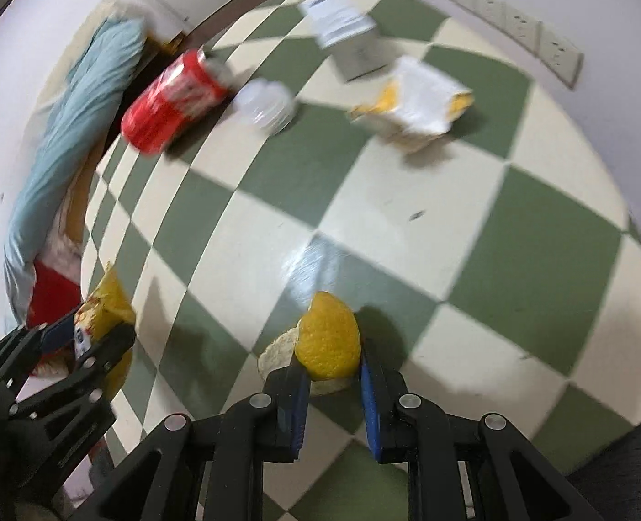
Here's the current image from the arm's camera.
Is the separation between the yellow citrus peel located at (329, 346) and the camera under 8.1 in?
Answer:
yes
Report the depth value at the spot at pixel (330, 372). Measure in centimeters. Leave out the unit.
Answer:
9.7
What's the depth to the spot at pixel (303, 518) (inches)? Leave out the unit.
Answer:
4.9
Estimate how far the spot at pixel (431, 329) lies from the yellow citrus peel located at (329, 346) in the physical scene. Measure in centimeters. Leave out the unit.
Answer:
5.2
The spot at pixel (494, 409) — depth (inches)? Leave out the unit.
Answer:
3.9
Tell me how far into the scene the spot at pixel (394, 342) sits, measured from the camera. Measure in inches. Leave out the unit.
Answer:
5.0
